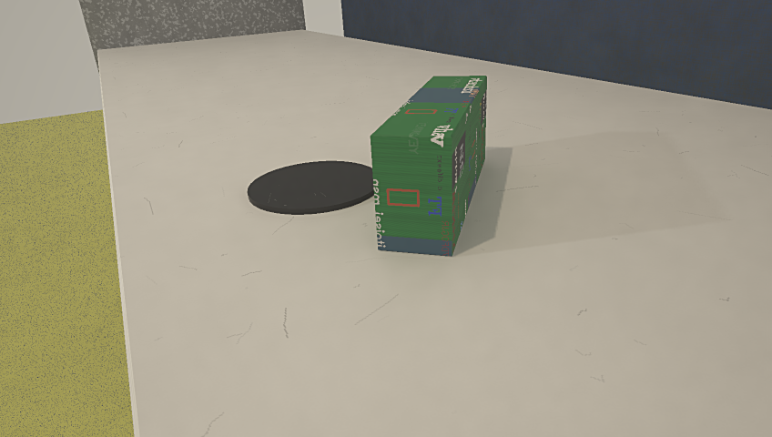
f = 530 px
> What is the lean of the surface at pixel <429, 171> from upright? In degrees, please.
0
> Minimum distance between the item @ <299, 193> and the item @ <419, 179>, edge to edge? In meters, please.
0.024
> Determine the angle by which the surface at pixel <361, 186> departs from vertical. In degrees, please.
90
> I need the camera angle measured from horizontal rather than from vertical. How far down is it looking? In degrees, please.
25
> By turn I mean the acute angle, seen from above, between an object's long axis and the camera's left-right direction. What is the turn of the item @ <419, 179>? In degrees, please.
74
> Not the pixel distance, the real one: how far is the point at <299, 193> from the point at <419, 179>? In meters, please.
0.122
